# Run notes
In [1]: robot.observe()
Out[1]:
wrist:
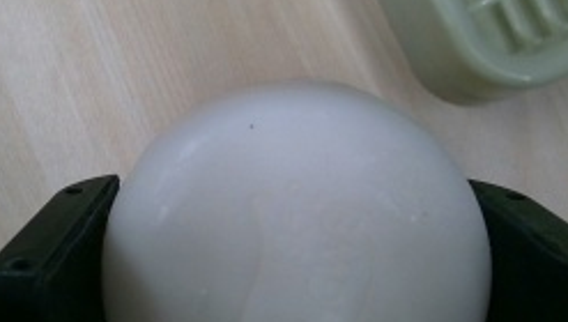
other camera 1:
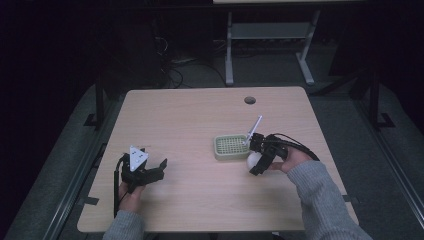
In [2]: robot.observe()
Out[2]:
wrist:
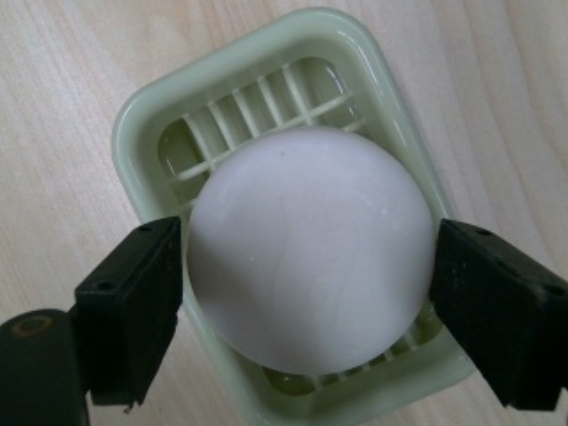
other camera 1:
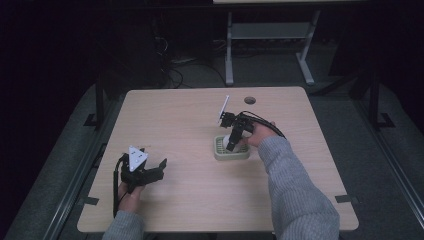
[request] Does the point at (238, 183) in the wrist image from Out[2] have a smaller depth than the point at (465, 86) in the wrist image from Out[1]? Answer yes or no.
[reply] Yes
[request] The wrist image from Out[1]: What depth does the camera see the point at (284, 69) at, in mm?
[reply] 163 mm
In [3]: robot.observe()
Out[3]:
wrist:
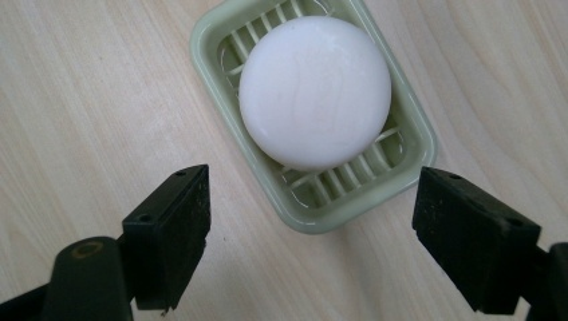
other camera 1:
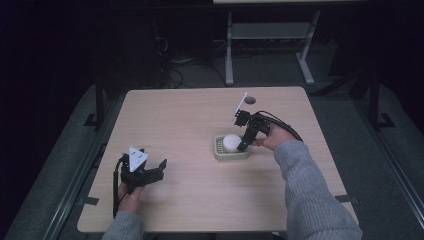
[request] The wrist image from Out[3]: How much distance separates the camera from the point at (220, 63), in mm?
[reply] 156 mm
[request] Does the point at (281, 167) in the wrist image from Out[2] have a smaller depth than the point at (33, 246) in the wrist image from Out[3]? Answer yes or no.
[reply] Yes
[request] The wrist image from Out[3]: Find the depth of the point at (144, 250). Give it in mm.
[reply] 65 mm
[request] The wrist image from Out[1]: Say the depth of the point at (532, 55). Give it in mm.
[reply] 132 mm
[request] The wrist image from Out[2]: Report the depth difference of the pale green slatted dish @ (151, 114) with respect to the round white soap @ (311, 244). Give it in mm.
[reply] 34 mm
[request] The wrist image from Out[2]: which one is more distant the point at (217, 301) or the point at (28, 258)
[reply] The point at (28, 258)
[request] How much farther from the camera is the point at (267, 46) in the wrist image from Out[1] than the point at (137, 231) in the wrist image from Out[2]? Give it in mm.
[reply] 76 mm
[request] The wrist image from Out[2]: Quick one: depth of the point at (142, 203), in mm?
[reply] 113 mm
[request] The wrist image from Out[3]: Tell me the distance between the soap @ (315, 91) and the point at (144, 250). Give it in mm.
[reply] 84 mm
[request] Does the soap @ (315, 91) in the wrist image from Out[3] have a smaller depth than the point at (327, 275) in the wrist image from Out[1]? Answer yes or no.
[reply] No
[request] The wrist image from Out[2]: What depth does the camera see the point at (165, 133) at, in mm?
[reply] 130 mm
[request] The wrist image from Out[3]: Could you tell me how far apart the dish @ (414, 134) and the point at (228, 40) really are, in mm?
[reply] 111 mm
